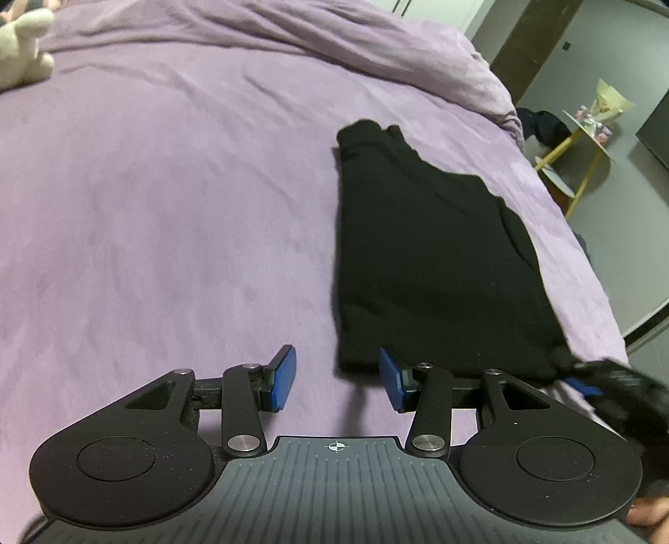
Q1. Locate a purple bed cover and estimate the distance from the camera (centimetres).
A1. (167, 209), 21 cm

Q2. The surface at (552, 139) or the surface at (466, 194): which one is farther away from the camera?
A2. the surface at (552, 139)

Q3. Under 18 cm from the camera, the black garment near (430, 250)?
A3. No

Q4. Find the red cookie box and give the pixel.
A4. This photo doesn't show any red cookie box.

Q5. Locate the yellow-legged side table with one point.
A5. (582, 131)

